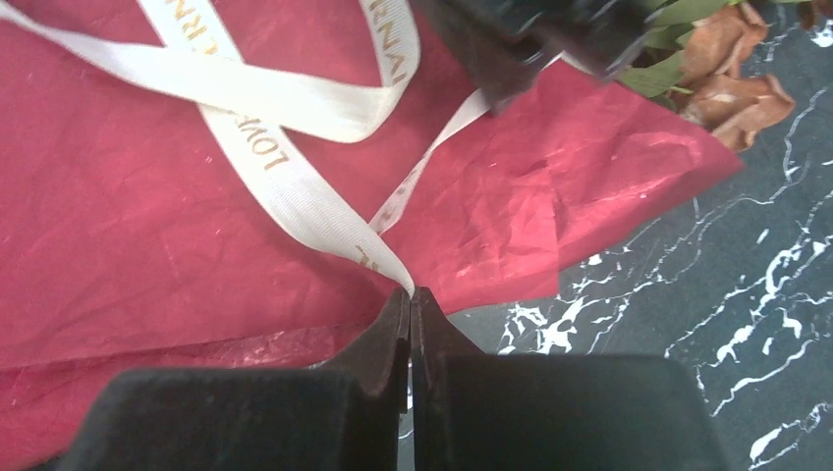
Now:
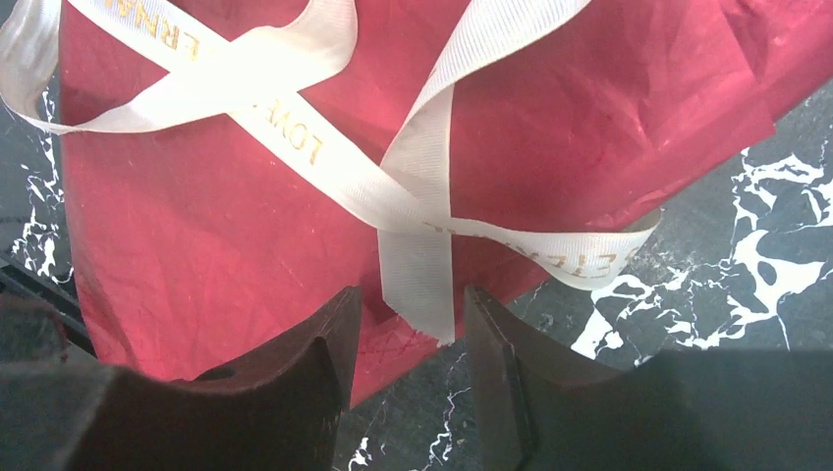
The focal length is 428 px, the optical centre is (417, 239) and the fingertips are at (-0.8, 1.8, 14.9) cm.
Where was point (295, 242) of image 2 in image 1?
[191, 234]
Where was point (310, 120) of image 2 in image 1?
[281, 147]
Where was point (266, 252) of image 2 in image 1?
[151, 231]
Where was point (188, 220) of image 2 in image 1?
[69, 162]
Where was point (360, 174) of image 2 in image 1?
[315, 189]
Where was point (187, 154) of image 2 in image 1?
[116, 108]
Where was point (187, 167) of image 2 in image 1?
[107, 118]
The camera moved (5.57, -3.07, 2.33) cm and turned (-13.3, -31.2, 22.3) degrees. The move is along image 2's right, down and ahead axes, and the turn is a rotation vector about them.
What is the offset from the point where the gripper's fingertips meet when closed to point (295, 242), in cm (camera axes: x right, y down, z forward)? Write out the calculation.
Same point in image 1: (191, 234)
Lens distortion: small
Corrected for the turn = (191, 234) rotated by (13.3, 31.2, -22.3) degrees = (431, 174)
Disparity in x = 431 - 295 = 136 px
Pixels from centre = 431 - 417 = 14 px
Depth = (focal length × move right - pixels from centre × move ahead) / disparity = (428 × 5.57 - 14 × 2.33) / 136 = (2383.96 - 32.62) / 136 = 2351.34 / 136 = 17.3 cm
Right of the camera = (x - centre x) × depth / focal length = (295 - 417) × 17.3 / 428 = -4.9 cm
Down from the camera = (y - centre y) × depth / focal length = (242 - 239) × 17.3 / 428 = 0.1 cm
From the fingertips = (right, down, depth) - fingertips = (-4.9, 0.1, 17.3) - (-0.8, 1.8, 14.9) = (-4.1, -1.7, 2.4) cm
Between the fingers? no
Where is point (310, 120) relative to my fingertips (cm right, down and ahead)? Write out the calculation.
Same point in image 1: (281, 147)
Lens distortion: small
Corrected for the turn = (281, 147) rotated by (13.3, 31.2, -22.3) degrees = (468, 58)
Disparity in x = 468 - 310 = 158 px
Pixels from centre = 468 - 417 = 51 px
Depth = (focal length × move right - pixels from centre × move ahead) / disparity = (428 × 5.57 - 51 × 2.33) / 158 = (2383.96 - 118.83) / 158 = 2265.13 / 158 = 14.3 cm
Right of the camera = (x - centre x) × depth / focal length = (310 - 417) × 14.3 / 428 = -3.6 cm
Down from the camera = (y - centre y) × depth / focal length = (120 - 239) × 14.3 / 428 = -4.0 cm
From the fingertips = (right, down, depth) - fingertips = (-3.6, -4.0, 14.3) - (-0.8, 1.8, 14.9) = (-2.8, -5.8, -0.6) cm
Between the fingers? no
